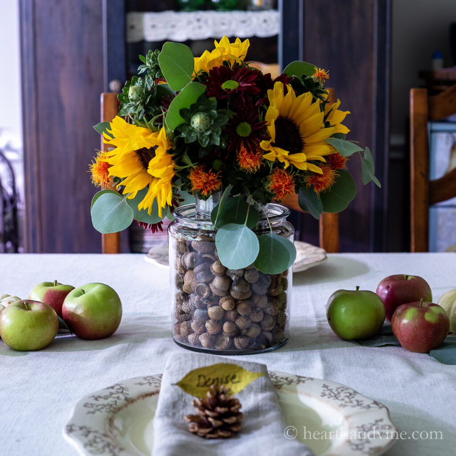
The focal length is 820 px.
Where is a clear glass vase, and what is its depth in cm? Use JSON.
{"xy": [224, 289], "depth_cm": 89.5}
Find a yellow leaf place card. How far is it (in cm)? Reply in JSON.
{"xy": [216, 379], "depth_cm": 78.3}
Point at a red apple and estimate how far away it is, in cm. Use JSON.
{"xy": [420, 326], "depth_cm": 92.9}
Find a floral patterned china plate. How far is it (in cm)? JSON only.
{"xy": [299, 264], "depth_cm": 123.0}
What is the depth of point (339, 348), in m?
0.97
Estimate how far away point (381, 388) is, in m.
0.86
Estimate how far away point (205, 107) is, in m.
0.84
